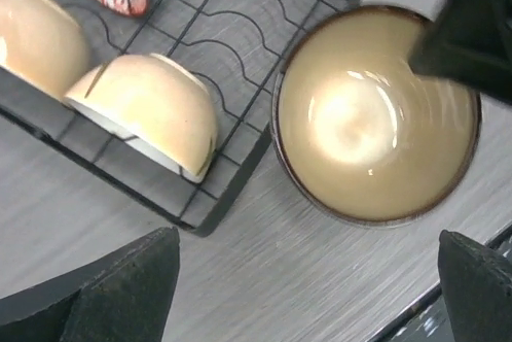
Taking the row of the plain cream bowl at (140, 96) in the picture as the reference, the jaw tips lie below it.
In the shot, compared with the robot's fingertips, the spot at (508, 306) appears lower.
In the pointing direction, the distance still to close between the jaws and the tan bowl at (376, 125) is 12.1 centimeters.
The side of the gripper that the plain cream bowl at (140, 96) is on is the left.
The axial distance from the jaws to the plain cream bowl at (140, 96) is 15.6 centimeters.
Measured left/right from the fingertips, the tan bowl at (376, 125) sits 4.0 centimeters right.
